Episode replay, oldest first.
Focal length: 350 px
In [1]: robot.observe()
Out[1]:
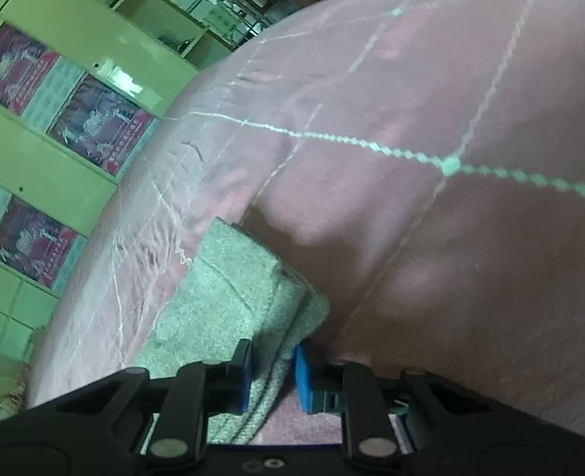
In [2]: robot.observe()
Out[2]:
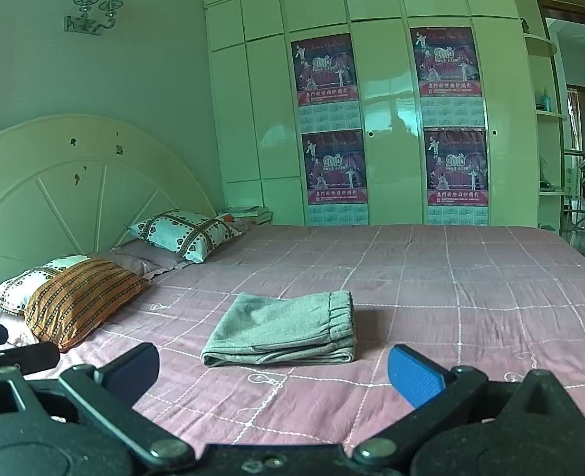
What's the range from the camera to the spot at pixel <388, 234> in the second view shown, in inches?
60.6 in.

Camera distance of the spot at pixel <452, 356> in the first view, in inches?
4.7 in.

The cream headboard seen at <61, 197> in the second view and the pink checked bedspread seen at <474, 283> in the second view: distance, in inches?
61.0 in.

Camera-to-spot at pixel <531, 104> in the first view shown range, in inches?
5.7 in.

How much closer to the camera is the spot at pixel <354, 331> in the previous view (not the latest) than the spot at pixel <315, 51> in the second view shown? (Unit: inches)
75.5 in.

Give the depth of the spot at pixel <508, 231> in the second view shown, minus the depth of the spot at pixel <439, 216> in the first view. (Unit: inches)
48.2 in.

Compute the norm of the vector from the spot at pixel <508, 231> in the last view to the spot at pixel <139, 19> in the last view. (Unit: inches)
87.8 in.

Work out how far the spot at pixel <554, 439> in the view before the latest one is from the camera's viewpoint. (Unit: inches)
1.9 in.

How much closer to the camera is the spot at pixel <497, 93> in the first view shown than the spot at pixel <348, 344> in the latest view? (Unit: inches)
20.0 in.

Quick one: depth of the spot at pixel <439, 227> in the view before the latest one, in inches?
6.2 in.

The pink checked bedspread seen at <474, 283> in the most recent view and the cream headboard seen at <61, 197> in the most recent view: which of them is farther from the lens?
The cream headboard.

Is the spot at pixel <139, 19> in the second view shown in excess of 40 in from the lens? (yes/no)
Yes.

